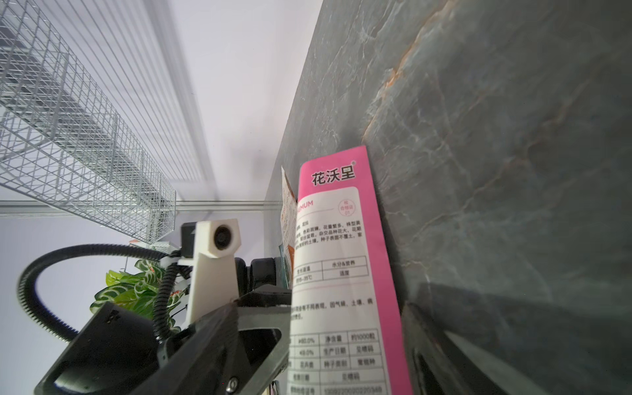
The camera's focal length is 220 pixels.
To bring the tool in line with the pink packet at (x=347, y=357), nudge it right.
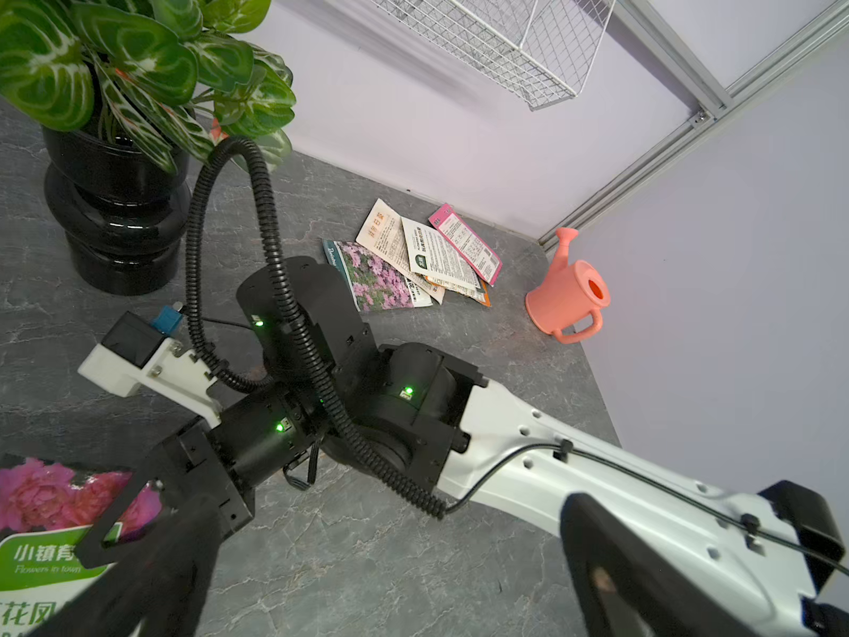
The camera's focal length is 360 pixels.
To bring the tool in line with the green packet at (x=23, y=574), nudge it left.
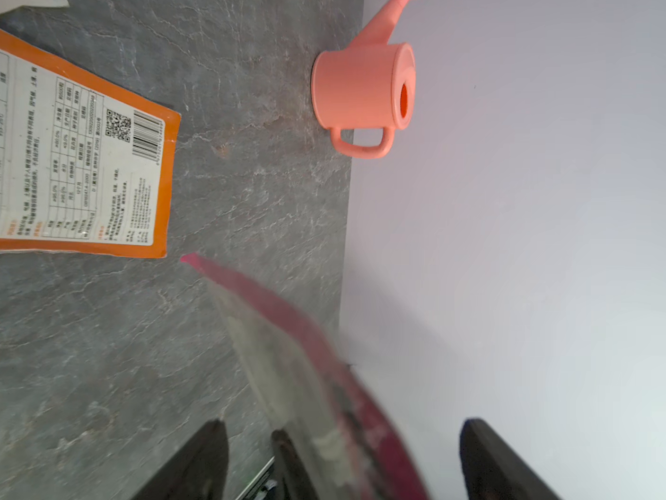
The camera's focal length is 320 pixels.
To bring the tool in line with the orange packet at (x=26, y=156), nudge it left.
